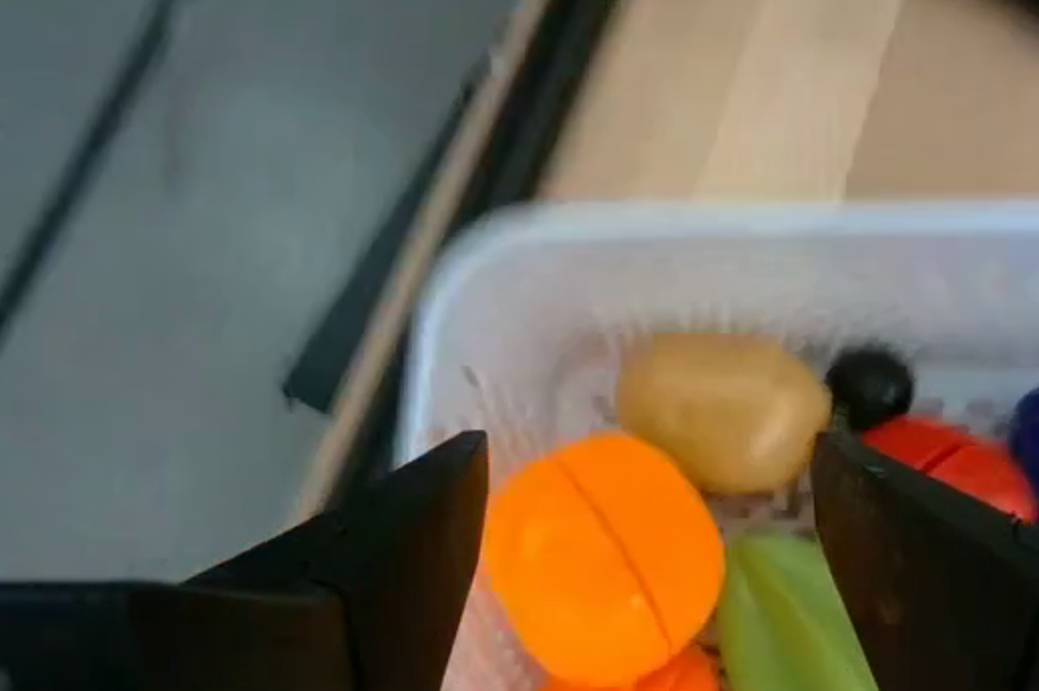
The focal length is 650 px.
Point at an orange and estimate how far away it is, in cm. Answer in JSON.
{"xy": [599, 541], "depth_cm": 11.7}
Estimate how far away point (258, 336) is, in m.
1.007
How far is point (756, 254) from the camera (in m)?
0.137
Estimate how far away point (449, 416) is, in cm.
13.6
